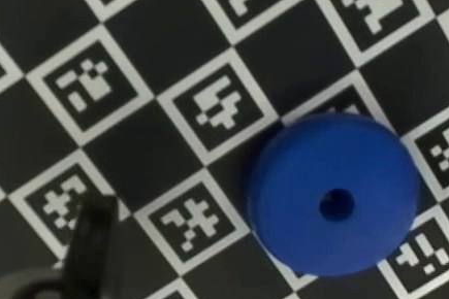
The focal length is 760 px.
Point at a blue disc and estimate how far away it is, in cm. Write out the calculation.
Pixel: (330, 190)
Edge pixels: (248, 195), (417, 195)
Span in the image = 417 − 248 = 169 px
Physical span ≈ 3.7 cm
Depth = focal length × physical span ÷ span in the image = 760 × 3.7 ÷ 169 = 16.6 cm
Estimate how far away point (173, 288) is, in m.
0.181
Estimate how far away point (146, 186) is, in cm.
17.2
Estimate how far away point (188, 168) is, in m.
0.172
